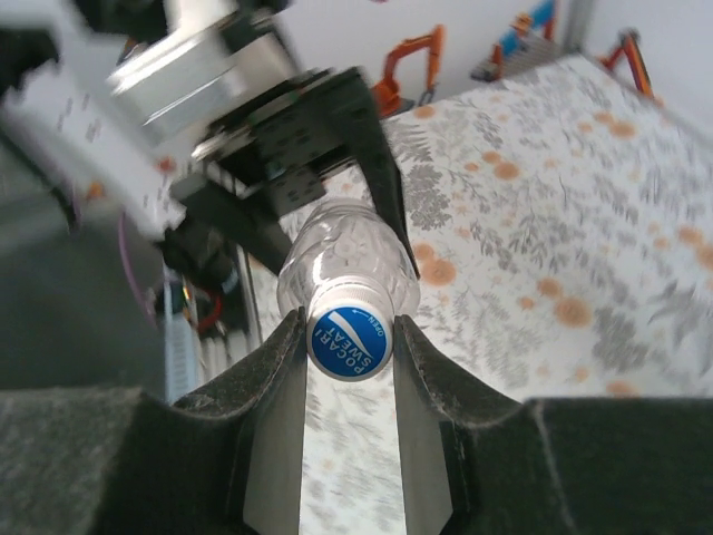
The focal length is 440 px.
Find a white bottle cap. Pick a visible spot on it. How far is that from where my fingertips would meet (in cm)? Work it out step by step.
Where the fingertips would meet: pixel (353, 322), depth ~ 14.9 cm
White bottle cap: pixel (350, 323), depth ~ 13.2 cm
Forward = object depth - fingertip depth = 13.2 - 14.9 = -1.7 cm
Right of the fingertips ~ -0.1 cm
Down from the fingertips ~ -0.2 cm
Distance = sqrt(forward**2 + right**2 + down**2) = sqrt((-1.7)**2 + (-0.1)**2 + (-0.2)**2) = 1.7 cm
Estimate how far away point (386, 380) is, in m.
0.088
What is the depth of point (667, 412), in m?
0.036
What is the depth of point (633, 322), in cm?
51.3
